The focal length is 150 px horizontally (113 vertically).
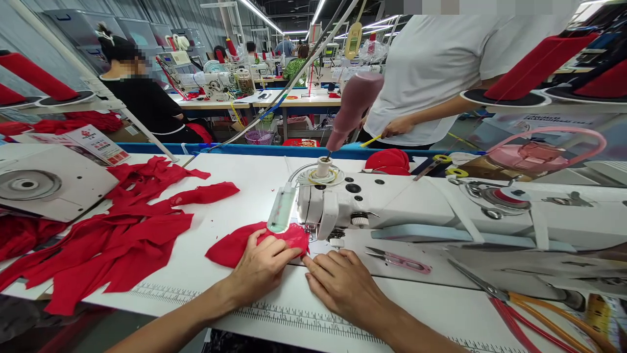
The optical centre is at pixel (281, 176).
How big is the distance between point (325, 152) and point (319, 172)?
1.672ft

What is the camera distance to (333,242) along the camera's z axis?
0.213 m

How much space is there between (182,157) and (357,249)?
28.27 inches

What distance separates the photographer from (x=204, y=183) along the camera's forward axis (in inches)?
18.85

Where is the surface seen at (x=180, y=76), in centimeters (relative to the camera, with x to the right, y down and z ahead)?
(-75.9, -99.0, 115.4)

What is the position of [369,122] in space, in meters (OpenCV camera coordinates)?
(0.441, -0.352, 0.773)

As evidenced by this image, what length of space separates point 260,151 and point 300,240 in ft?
1.690

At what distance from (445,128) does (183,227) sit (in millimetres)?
1027

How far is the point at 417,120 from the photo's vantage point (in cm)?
56.7

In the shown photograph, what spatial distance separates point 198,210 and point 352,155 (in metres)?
0.608

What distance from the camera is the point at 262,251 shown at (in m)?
0.261

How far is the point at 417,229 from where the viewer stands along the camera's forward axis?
14.7 cm

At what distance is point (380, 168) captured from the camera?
0.441m

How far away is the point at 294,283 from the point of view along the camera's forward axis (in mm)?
268

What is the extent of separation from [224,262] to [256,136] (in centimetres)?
160.8

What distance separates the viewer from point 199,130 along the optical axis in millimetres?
1342

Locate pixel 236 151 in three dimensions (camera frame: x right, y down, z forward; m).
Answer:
(-0.212, -0.150, 0.718)

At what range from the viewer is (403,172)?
0.427 m
